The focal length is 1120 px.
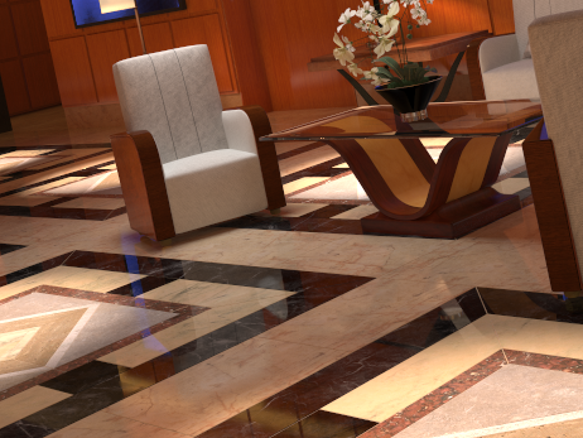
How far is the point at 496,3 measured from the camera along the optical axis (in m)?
8.11

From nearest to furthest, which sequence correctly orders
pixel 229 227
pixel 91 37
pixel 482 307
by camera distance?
pixel 482 307 < pixel 229 227 < pixel 91 37

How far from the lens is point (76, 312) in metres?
4.93

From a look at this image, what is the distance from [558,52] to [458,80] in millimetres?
5255

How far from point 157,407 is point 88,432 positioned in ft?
0.72

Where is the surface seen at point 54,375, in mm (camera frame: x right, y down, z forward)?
(-841, 549, 4138)

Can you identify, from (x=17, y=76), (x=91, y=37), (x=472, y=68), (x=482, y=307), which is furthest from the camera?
(x=17, y=76)

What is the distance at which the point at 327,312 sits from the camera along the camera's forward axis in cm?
420

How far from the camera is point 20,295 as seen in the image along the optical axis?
5435mm

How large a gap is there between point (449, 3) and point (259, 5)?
8.81 ft

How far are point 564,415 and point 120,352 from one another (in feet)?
6.11

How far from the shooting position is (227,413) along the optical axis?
3436mm

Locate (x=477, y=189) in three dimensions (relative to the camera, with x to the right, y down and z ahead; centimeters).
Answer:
(86, -13, 515)

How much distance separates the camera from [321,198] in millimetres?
6270

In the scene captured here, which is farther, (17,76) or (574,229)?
(17,76)

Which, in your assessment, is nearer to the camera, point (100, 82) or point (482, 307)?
point (482, 307)

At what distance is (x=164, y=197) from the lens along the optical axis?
5783 mm

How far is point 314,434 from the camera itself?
315 cm

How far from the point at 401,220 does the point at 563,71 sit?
5.69ft

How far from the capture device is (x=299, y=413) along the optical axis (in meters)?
3.32

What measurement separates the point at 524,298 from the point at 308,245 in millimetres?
1557

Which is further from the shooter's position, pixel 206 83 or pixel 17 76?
pixel 17 76

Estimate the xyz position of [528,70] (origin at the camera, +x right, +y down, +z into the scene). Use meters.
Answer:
(1.55, -0.97, 7.21)
